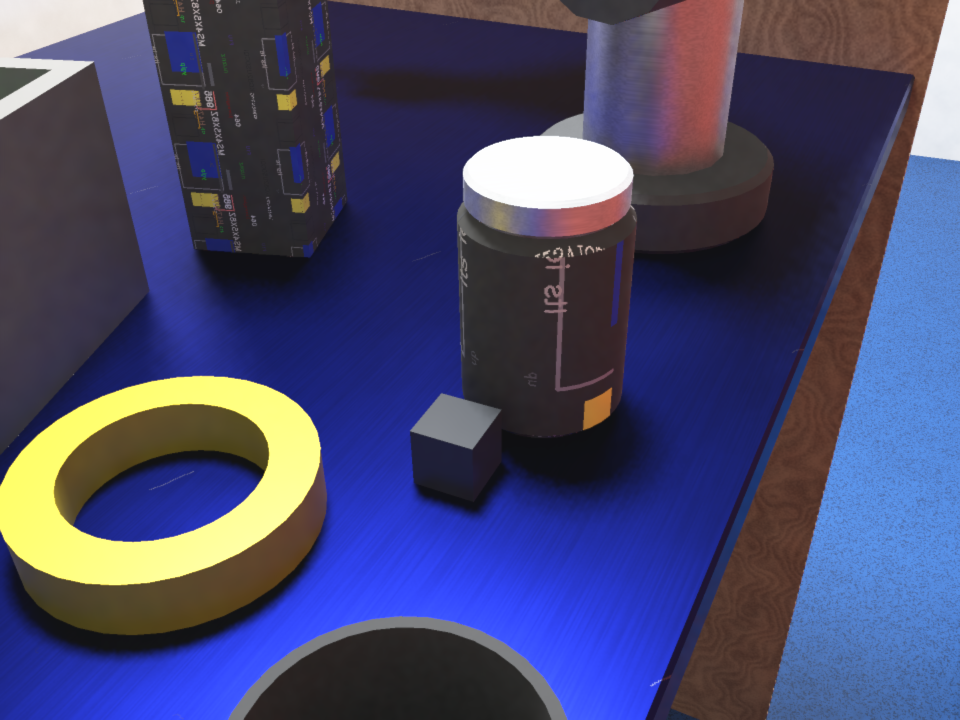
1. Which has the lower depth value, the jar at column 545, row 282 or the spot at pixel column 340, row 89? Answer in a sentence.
Between the spot at pixel column 340, row 89 and the jar at column 545, row 282, the nearer to the camera turns out to be the jar at column 545, row 282.
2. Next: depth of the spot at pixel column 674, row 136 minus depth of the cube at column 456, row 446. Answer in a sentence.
The depth offset of the spot at pixel column 674, row 136 relative to the cube at column 456, row 446 is 16.1 cm.
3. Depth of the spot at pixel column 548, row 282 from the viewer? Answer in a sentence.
Seen from the camera, the spot at pixel column 548, row 282 lies at a depth of 35.0 cm.
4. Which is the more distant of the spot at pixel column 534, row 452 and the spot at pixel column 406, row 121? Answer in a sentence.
Checking the spot at pixel column 534, row 452 against the spot at pixel column 406, row 121, the farther from the camera turns out to be the spot at pixel column 406, row 121.
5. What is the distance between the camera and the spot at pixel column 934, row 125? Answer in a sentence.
The spot at pixel column 934, row 125 is at a depth of 279.1 cm.
